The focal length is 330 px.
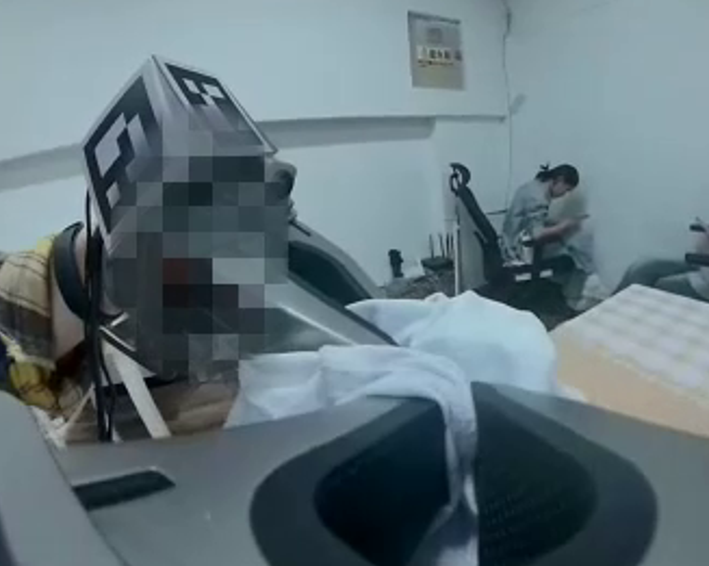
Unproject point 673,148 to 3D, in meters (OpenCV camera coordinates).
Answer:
(1.460, -0.590, 0.953)

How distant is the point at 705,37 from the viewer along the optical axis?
59.2cm

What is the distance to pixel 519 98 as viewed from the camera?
182.7cm

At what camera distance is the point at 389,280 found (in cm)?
216.2

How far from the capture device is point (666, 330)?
443 millimetres

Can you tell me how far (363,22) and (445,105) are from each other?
73.6 cm

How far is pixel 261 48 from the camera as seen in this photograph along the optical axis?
155.0 cm

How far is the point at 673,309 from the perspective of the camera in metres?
0.483

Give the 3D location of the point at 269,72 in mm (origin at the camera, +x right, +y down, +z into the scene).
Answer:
(-521, -1084, 1601)

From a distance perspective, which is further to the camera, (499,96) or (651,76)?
(499,96)

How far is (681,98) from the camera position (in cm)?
82.1

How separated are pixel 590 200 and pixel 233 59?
2188 mm

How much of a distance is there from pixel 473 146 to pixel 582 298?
1254 mm

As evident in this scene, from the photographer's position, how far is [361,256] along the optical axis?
2.072m

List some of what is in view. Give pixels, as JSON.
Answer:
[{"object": "garment", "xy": [454, 350]}]

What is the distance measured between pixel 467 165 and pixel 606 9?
1333 millimetres

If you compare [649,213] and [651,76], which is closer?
[651,76]
